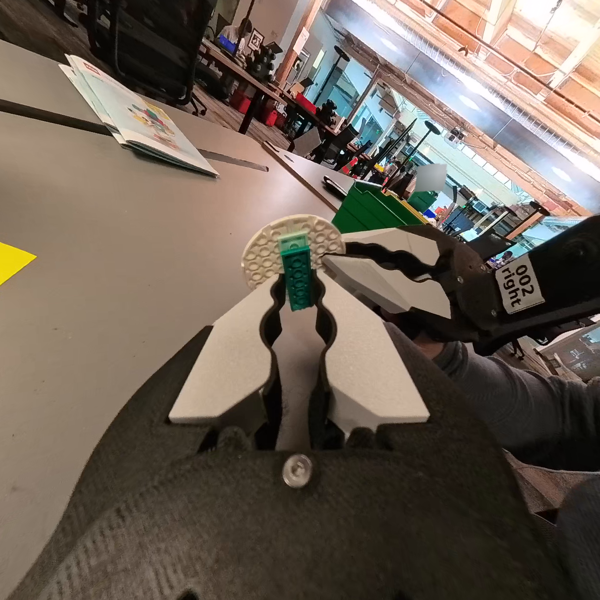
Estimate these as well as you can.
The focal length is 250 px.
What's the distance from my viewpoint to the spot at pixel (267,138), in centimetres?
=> 455.4 cm
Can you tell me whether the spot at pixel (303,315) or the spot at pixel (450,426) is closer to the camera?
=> the spot at pixel (450,426)
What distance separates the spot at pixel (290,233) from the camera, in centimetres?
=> 13.7 cm
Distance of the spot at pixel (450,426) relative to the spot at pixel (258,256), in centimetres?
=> 12.0 cm
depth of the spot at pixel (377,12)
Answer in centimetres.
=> 472.8 cm
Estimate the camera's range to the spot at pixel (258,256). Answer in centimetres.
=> 14.8 cm
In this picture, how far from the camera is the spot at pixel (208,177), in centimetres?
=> 36.2 cm
